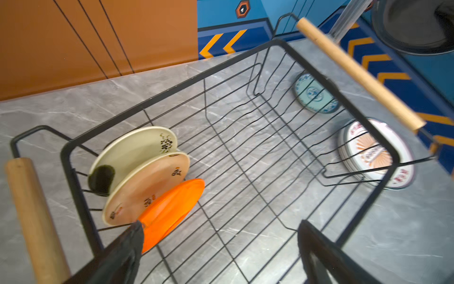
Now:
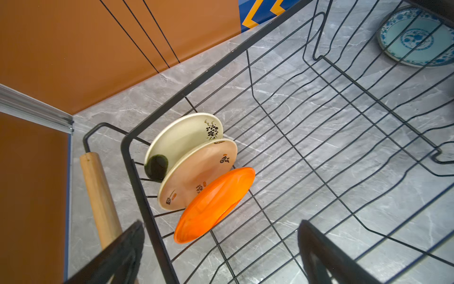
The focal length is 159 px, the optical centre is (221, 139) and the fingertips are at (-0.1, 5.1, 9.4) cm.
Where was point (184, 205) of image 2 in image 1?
[129, 220]
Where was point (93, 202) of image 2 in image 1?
[24, 215]
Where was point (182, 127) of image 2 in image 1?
[136, 139]
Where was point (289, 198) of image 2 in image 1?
[232, 207]
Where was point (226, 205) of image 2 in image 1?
[175, 217]
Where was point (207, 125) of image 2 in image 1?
[162, 138]
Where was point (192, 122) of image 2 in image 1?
[148, 134]
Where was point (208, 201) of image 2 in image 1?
[157, 214]
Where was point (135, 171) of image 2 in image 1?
[76, 182]
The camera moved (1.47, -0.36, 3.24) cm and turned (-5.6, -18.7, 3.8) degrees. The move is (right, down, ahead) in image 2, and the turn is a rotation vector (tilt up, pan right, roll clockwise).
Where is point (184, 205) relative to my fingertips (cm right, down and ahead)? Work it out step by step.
Match in image 1: (129, 220)
Lens distortion: small
With the camera's turn undone = (129, 220) rotated by (5.6, 18.7, -3.8) degrees = (195, 197)
Disparity in x = 195 - 184 = 11 px
Pixels from centre = 195 - 221 = -26 px
Depth = (focal length * move right - pixels from centre * move ahead) / disparity = (159 * 1.47 - (-26) * 3.24) / 11 = (233.73 - (-84.24)) / 11 = 317.97 / 11 = 28.9 cm
Right of the camera ≈ -6.7 cm
Down from the camera ≈ 11.3 cm
Offset = (right, down, depth) - fingertips = (-6.7, 11.3, 28.9) - (-0.1, 5.1, 9.4) = (-6.6, 6.2, 19.5) cm
Between the fingers? no
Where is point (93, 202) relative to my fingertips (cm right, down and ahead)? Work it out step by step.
Match in image 1: (24, 215)
Lens distortion: small
With the camera's turn undone = (24, 215) rotated by (5.6, 18.7, -3.8) degrees = (127, 188)
Disparity in x = 127 - 93 = 34 px
Pixels from centre = 127 - 221 = -94 px
Depth = (focal length * move right - pixels from centre * move ahead) / disparity = (159 * 1.47 - (-94) * 3.24) / 34 = (233.73 - (-304.56)) / 34 = 538.29 / 34 = 15.8 cm
Right of the camera ≈ -12.7 cm
Down from the camera ≈ 5.9 cm
Offset = (right, down, depth) - fingertips = (-12.7, 5.9, 15.8) - (-0.1, 5.1, 9.4) = (-12.6, 0.8, 6.4) cm
Between the fingers? no
